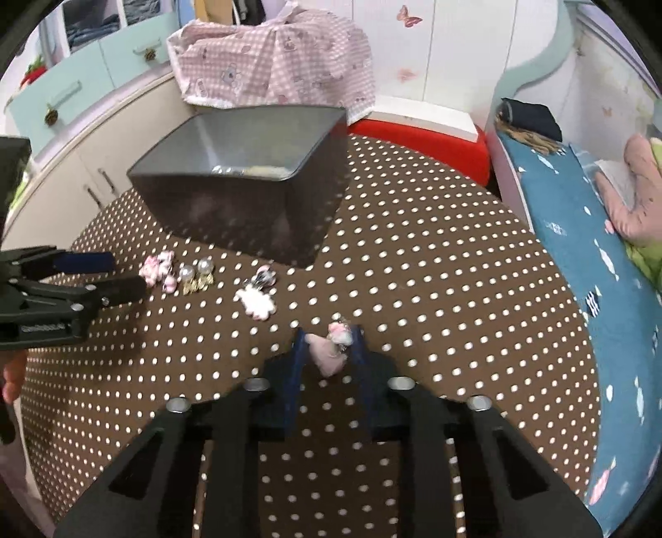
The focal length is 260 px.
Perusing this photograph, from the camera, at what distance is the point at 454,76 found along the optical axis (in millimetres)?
907

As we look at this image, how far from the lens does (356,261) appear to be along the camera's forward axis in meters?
0.165

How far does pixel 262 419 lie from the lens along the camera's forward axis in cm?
6.3

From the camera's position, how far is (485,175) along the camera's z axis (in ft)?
3.283

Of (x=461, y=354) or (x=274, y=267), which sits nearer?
(x=461, y=354)

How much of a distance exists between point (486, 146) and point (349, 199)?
122.3 cm

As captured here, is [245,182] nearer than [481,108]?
Yes

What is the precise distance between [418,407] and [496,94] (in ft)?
5.002

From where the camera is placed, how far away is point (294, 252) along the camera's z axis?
15.2 cm

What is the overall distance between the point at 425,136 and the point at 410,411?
1.198 metres

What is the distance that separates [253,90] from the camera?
1.980 ft

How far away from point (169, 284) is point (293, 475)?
0.144m

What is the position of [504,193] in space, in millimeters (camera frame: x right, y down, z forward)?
(720, -332, 816)

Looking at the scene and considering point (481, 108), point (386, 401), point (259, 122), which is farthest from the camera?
point (481, 108)

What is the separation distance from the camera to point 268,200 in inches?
4.78

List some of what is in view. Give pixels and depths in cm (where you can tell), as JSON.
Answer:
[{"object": "blue cover", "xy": [600, 257]}, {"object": "small pink charm", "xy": [329, 352], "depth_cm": 12.4}]

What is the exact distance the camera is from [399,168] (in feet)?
0.714

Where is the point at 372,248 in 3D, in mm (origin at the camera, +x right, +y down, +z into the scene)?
(31, -18, 170)
